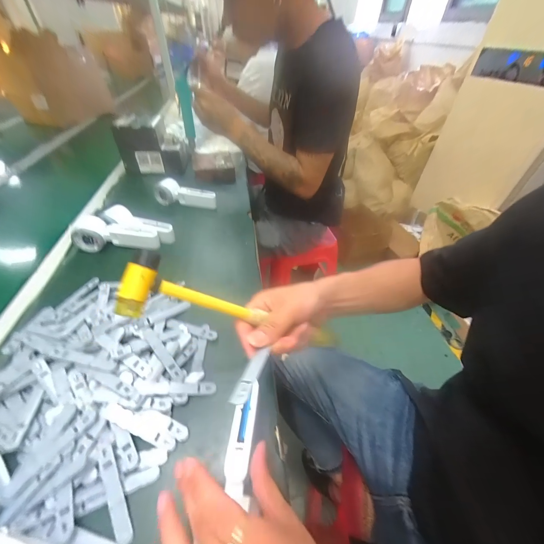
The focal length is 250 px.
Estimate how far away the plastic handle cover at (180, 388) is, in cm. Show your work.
Endpoints: (135, 388), (216, 389)
True size ≈ 10.8 cm
Apparent size = sqrt((216 - 135)^2 + (389 - 388)^2) = 81 px
Distance = focal length * true size / apparent size = 250 * 10.8 / 81 = 33.3 cm
